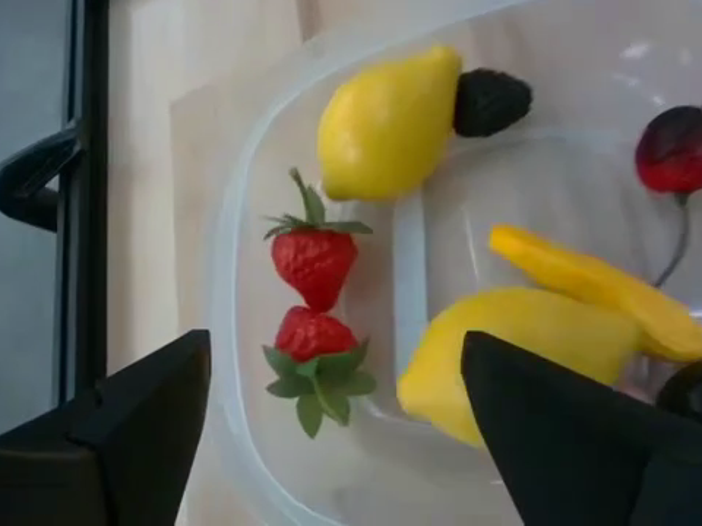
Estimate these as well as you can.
Suppose the red cherry at (682, 146) is slid to the left in the camera's view while the gripper stays still. Relative to the gripper, is the red cherry at (682, 146) moving away from it or toward it?
=> toward it
If the camera image were flipped horizontally, on which side of the dark berry would the red cherry at (682, 146) appear, right or left?
=> left
Which side edge of the frame is the dark berry farthest from: right or left?
=> left
